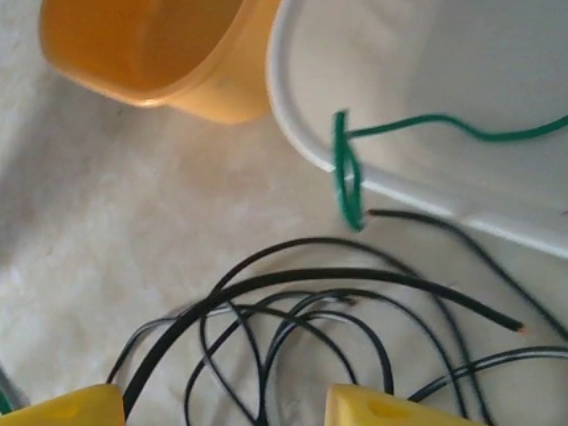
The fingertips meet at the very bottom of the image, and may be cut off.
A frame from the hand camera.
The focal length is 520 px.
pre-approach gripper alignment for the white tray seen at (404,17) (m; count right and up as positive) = (+0.076, +0.053)
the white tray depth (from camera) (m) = 0.214
